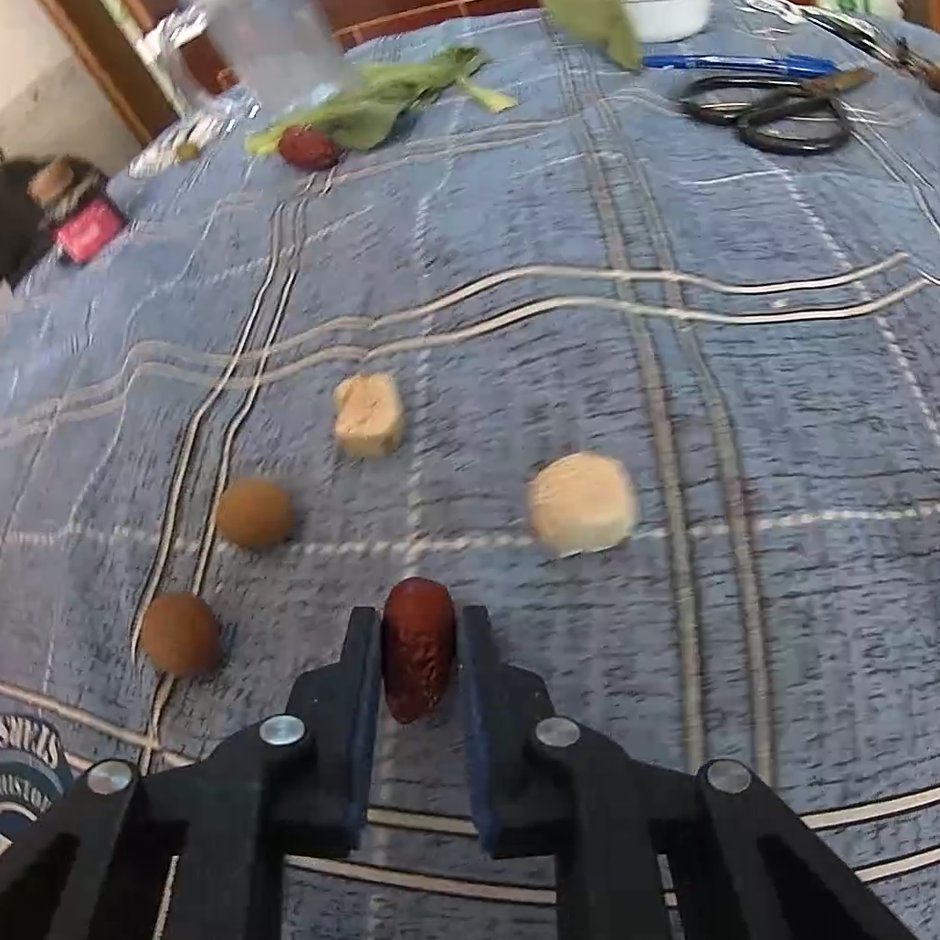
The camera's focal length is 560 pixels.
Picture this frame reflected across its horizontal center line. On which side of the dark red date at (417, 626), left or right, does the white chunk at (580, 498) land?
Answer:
right
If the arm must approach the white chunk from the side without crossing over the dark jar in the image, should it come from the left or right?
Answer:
right
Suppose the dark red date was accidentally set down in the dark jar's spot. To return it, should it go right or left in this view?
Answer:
right
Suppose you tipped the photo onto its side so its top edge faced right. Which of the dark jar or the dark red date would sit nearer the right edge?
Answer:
the dark jar
